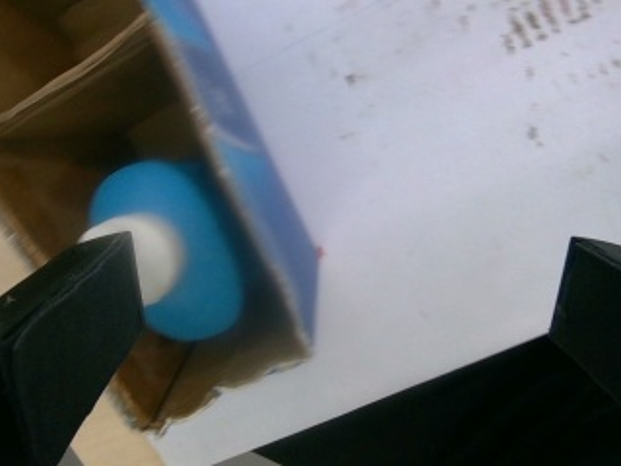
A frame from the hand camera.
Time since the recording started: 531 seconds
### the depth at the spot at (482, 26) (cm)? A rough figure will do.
31cm.

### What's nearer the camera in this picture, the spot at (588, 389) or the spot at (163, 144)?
The spot at (163, 144).

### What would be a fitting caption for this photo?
A blue bottle with a white cap sits inside an open cardboard box beside a white surface.

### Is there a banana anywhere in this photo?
No, there is no banana in view.

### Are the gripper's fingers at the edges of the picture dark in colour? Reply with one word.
Yes

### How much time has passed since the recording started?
It has been 531 seconds since the recording started.

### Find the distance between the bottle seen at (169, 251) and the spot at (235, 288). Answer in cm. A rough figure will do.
4cm.

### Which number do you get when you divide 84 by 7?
Dividing 84 by 7 gives 12.

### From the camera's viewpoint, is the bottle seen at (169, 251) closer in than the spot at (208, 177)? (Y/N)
Y.

